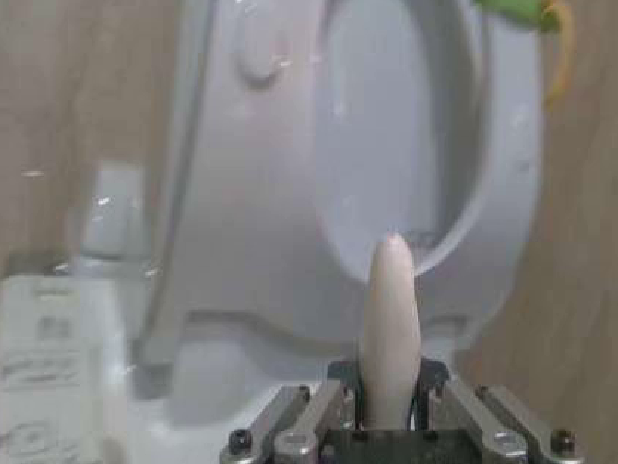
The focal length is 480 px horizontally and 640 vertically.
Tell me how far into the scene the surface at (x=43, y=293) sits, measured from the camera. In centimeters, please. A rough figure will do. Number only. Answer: 44
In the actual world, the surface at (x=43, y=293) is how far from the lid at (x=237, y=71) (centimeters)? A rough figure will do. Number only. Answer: 24
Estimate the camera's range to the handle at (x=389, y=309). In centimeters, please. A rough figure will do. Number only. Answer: 17
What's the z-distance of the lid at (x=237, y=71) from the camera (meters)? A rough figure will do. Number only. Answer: 0.32
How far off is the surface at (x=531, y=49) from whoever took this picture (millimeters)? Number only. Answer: 465
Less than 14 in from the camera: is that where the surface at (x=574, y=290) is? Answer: No
